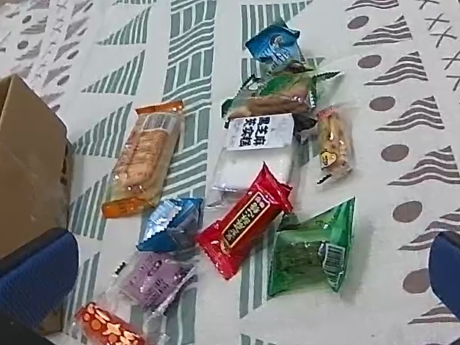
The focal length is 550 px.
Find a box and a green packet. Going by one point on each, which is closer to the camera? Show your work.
Box: pixel (2, 177), depth ≈ 35.6 cm
Green packet: pixel (314, 250), depth ≈ 28.5 cm
Compare the depths: 28.5 < 35.6
Answer: green packet
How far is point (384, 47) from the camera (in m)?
0.41
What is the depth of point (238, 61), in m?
0.48
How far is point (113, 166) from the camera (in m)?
0.45
